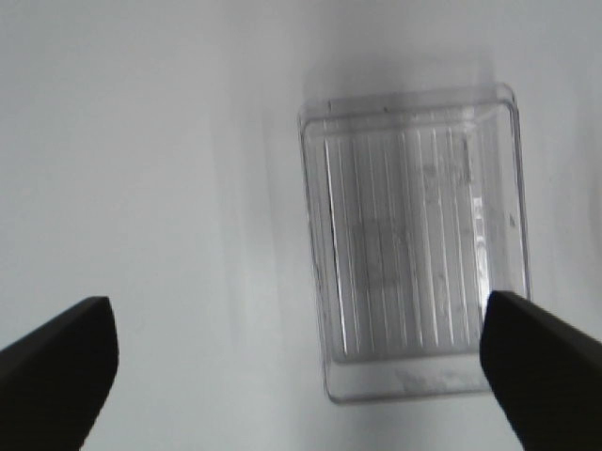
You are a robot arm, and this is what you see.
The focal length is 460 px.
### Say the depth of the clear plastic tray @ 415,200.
Approx. 0.338 m.

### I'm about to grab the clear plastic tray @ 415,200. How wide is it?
Approx. 0.153 m.

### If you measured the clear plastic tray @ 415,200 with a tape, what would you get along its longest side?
Approx. 0.219 m.

